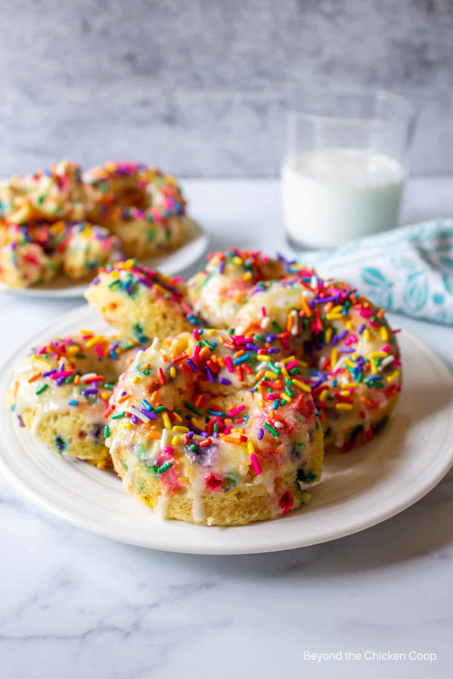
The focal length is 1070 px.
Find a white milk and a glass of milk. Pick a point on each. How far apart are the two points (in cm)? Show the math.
White milk: at (340, 195), depth ≈ 59.1 cm
Glass of milk: at (344, 164), depth ≈ 60.5 cm
Offset in the image plane ≈ 1.9 cm
Depth offset = 60.5 − 59.1 = 1.4 cm
Total distance = √(offset in the image plane² + depth offset²) = √(1.9² + 1.4²) = 2.4 cm
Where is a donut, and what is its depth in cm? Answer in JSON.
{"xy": [214, 430], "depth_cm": 41.7}
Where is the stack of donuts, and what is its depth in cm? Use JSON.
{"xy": [214, 385], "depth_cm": 43.1}
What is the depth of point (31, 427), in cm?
43.5
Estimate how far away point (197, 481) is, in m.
0.400
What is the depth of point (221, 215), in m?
0.673
